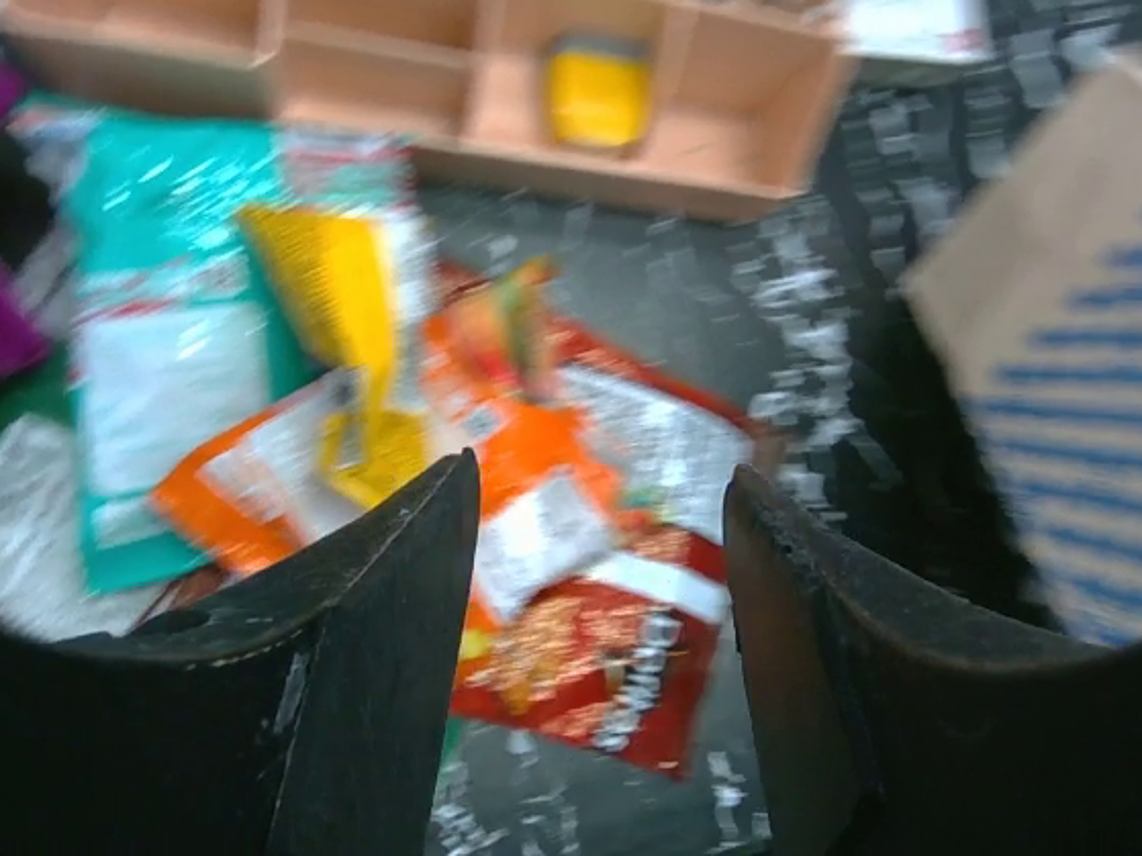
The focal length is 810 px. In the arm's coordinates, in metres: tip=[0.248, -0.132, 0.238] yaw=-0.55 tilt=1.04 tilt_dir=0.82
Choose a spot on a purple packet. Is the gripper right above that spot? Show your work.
Purple packet: pixel (5, 344)
Spot straight below the gripper: (448, 479)
Offset right in the image ≈ -0.152 m
Offset up in the image ≈ 0.043 m
Image right, in the arm's axes = (cos(yaw), sin(yaw)) = (cos(-0.55), sin(-0.55)) = (0.853, -0.523)
Image up, in the arm's axes = (-sin(yaw), cos(yaw)) = (0.523, 0.853)
Move = offset right × image right + offset up × image up = -0.152 × (0.853, -0.523) + 0.043 × (0.523, 0.853) = (-0.107, 0.116) m
Goal = tip + move = (0.248, -0.132) + (-0.107, 0.116) = (0.141, -0.016) m
Length of the move = √((-0.107)² + 0.116²) = 0.158 m
Lined up (within 0.02 m)? 0.158 ≥ 0.02, so no
